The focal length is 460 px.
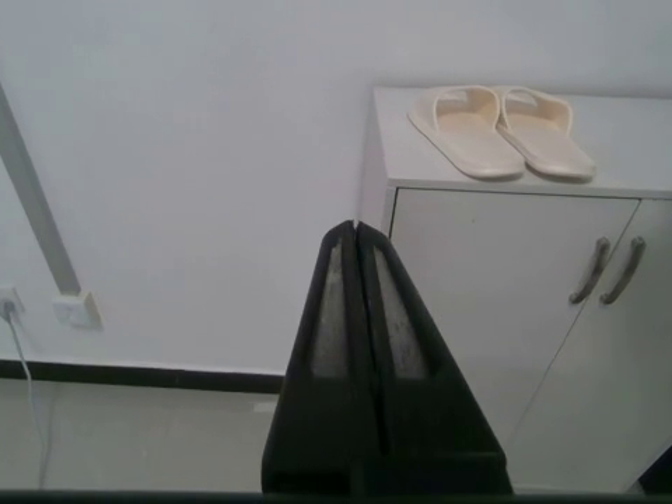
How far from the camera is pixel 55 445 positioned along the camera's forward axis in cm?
80.9

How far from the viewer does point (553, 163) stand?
37.5 cm

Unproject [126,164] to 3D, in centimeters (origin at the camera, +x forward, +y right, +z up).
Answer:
(61.5, -29.0, 12.1)

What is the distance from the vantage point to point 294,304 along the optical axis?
770mm

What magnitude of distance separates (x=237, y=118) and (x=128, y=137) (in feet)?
0.49

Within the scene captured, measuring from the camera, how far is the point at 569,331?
1.595ft

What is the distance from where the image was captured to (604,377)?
1.766ft

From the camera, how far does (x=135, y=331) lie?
0.81m

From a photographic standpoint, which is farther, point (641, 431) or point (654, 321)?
point (641, 431)

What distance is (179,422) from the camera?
85.7 cm

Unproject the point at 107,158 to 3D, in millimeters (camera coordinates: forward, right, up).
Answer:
(609, -315, 128)

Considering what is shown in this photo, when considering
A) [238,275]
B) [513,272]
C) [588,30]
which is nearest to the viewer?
[513,272]

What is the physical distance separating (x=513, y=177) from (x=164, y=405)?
0.78 m

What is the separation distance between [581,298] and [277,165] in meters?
0.40

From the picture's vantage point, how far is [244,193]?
25.47 inches

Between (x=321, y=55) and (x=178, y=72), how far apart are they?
0.574 feet

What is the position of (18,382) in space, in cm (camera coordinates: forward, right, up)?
(88.3, -64.4, -26.6)

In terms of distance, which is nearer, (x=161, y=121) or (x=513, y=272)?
(x=513, y=272)

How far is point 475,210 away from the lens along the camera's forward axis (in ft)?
1.27

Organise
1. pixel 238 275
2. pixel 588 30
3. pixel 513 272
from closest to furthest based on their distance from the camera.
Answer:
pixel 513 272
pixel 588 30
pixel 238 275

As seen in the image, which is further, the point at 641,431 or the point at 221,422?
the point at 221,422

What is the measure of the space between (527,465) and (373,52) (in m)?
0.63

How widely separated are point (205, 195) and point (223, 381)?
41.7cm
